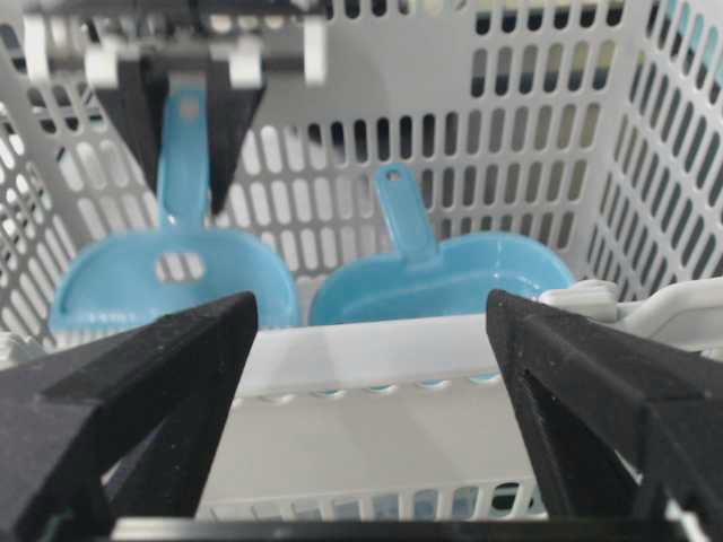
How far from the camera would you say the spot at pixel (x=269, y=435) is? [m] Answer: 0.229
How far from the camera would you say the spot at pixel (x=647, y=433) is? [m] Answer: 0.084
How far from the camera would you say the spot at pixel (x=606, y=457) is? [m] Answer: 0.121
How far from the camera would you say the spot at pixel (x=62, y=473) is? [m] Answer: 0.079
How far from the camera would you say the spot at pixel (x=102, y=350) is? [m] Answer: 0.107
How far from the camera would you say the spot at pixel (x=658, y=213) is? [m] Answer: 0.423
